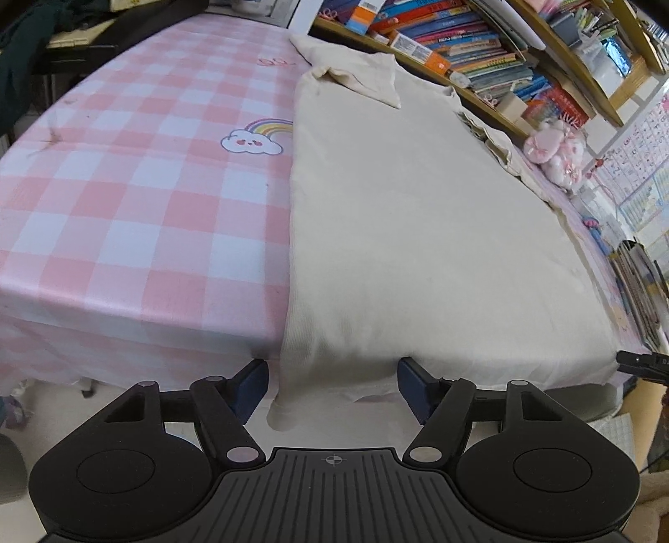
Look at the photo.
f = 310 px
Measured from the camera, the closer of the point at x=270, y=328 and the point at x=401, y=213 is the point at x=270, y=328.
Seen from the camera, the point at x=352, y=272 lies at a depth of sixteen centimetres.
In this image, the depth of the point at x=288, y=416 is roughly fourteen centimetres.
